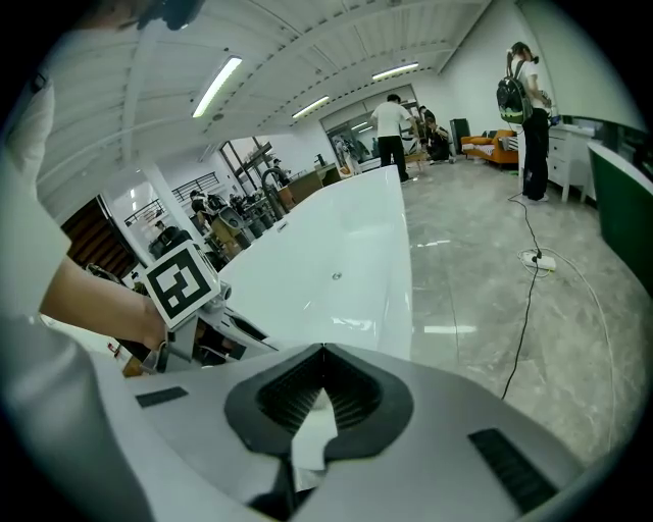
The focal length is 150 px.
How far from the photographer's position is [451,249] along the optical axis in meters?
0.886

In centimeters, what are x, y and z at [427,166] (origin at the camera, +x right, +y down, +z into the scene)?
(228.4, -233.7, 280.5)

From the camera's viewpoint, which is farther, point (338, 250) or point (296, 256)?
point (338, 250)

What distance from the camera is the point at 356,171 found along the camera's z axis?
4459mm

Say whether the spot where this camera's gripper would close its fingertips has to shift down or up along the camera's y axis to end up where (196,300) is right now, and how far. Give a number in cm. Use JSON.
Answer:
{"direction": "up", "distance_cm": 2.3}

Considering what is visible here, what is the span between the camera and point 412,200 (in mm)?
1705

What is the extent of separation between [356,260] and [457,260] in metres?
0.654

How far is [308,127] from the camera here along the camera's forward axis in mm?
3947

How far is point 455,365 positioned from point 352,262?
78.4cm

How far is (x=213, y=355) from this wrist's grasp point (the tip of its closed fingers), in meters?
0.146

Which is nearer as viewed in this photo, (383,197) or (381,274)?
(381,274)

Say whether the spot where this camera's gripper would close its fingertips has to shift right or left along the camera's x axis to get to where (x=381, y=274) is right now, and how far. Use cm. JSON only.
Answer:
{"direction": "right", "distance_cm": 30.1}

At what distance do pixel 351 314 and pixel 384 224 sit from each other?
2.655 ft

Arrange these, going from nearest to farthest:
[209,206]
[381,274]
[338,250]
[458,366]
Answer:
[458,366], [381,274], [338,250], [209,206]

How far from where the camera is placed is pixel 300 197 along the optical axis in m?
1.858

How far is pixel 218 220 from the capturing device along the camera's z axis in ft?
6.816

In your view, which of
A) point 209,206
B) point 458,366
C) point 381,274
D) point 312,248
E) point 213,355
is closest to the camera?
point 213,355

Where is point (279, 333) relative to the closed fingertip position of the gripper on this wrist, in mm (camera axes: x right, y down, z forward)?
(-228, 267, 601)

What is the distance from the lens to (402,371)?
6.5 centimetres

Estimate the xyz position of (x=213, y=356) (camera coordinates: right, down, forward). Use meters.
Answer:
(-0.137, 0.106, 0.148)

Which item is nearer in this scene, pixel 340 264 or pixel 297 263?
pixel 297 263

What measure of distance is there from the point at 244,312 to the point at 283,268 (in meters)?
0.300

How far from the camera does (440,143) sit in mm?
2404

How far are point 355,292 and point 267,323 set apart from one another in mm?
466

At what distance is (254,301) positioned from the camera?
0.653 m

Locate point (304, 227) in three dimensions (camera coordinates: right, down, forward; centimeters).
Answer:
(-14.9, -26.9, 99.6)

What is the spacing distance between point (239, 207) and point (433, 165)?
175.87 inches
